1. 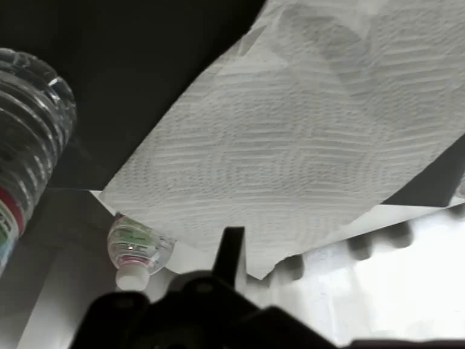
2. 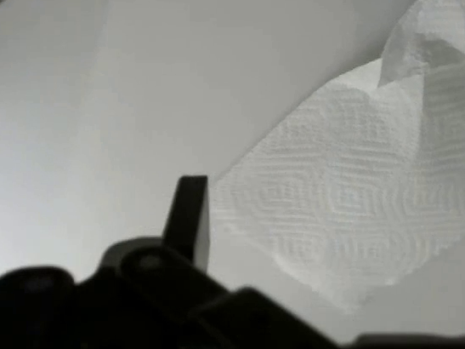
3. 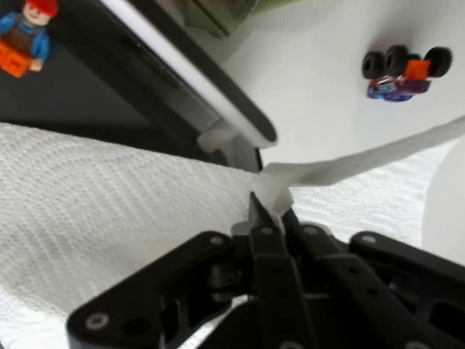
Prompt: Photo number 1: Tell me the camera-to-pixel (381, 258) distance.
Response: around 64.5 cm

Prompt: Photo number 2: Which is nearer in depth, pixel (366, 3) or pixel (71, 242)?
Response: pixel (366, 3)

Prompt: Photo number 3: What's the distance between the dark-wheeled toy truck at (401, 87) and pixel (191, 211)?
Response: around 28.7 cm

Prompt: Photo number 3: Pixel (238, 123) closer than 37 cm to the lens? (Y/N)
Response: Y

